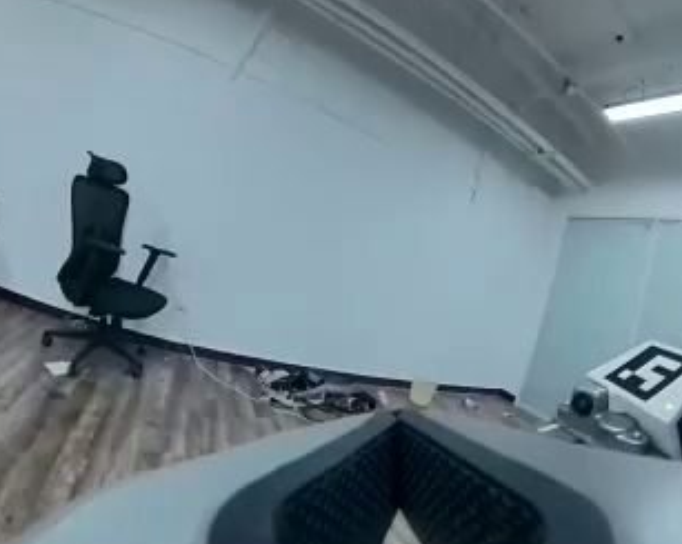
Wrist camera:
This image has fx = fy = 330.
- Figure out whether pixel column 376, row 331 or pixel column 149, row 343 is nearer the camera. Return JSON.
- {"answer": "pixel column 149, row 343"}
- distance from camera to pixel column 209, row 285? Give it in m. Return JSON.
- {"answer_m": 2.50}
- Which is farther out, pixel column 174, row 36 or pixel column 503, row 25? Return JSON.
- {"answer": "pixel column 503, row 25"}
